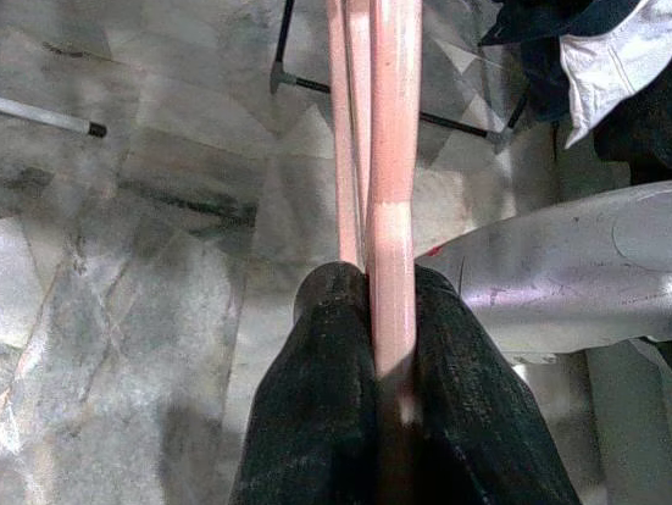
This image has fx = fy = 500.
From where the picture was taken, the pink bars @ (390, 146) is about 7 centimeters away.
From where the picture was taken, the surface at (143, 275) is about 80 centimeters away.
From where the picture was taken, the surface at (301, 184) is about 97 centimeters away.
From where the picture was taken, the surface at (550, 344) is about 32 centimeters away.
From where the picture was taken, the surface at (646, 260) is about 26 centimeters away.
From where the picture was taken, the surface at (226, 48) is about 108 centimeters away.
